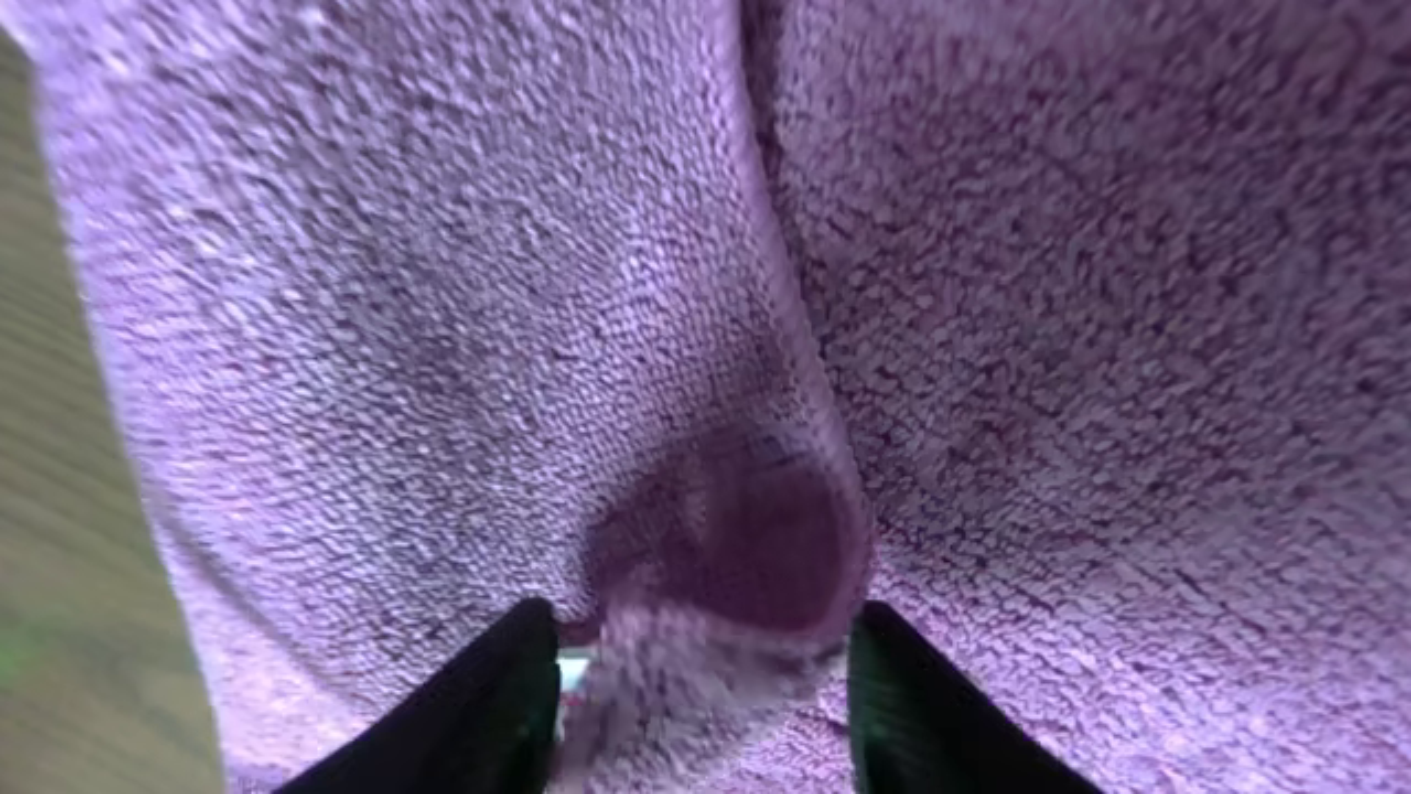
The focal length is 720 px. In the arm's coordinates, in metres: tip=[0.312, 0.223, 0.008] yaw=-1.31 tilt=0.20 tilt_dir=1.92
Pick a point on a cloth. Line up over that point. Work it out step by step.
Cloth: at (444, 331)
Where the gripper would land: (722, 565)
Error right in the picture ≈ -0.046 m
Error up in the picture ≈ 0.033 m
Picture right, in the arm's axes = (cos(yaw), sin(yaw)) = (cos(-1.31), sin(-1.31)) = (0.258, -0.966)
Picture up, in the arm's axes = (-sin(yaw), cos(yaw)) = (0.966, 0.258)
Move = error right × picture right + error up × picture up = -0.046 × (0.258, -0.966) + 0.033 × (0.966, 0.258) = (0.020, 0.053) m
Goal = tip + move = (0.312, 0.223) + (0.020, 0.053) = (0.332, 0.276) m
Distance to move = √(0.020² + 0.053²) = 0.057 m
Lined up before the move (within 0.02 m)? 0.057 ≥ 0.02, so no
